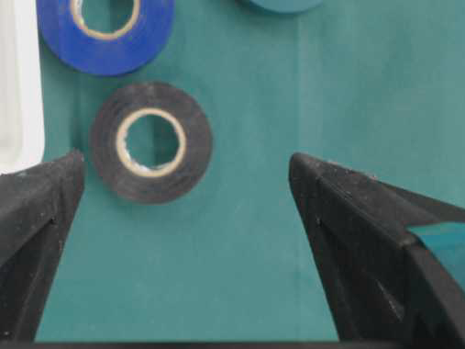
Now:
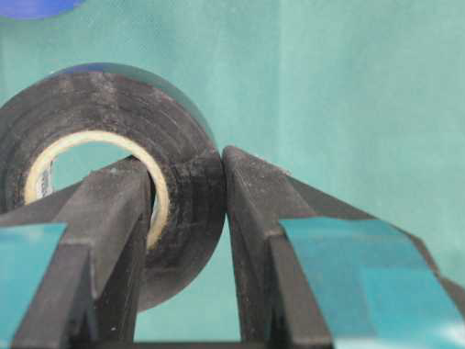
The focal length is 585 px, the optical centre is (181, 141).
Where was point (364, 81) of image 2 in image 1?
[366, 130]
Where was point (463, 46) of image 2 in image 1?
[444, 104]
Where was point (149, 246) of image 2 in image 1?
moved
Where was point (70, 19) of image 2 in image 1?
[134, 78]
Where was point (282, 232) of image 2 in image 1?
on the gripper
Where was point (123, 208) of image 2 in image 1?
on the gripper
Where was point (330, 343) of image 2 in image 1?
on the gripper
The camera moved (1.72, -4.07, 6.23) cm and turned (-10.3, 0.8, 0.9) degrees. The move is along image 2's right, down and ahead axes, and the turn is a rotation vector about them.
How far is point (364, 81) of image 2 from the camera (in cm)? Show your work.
In image 1: (366, 130)
Lens distortion: small
Corrected for the turn = (366, 130) rotated by (10.3, -0.8, -0.9) degrees = (360, 21)
Shift in y = 21 - 81 = -60 px
Pixels from centre = 21 - 141 = -120 px
Depth = (focal length · move down - pixels from centre · move ahead) / shift = (585 · (-4.07) - (-120) · 6.23) / (-60) = (-2380.95 - (-747.6)) / (-60) = -1633.35 / (-60) = 27.2 cm
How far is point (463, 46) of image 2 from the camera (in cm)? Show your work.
In image 1: (444, 104)
Lens distortion: small
Corrected for the turn = (444, 104) rotated by (10.3, -0.8, -0.9) degrees = (440, -8)
Shift in y = -8 - 46 = -54 px
Pixels from centre = -8 - 141 = -149 px
Depth = (focal length · move down - pixels from centre · move ahead) / shift = (585 · (-4.07) - (-149) · 6.23) / (-54) = (-2380.95 - (-928.27)) / (-54) = -1452.68 / (-54) = 26.9 cm
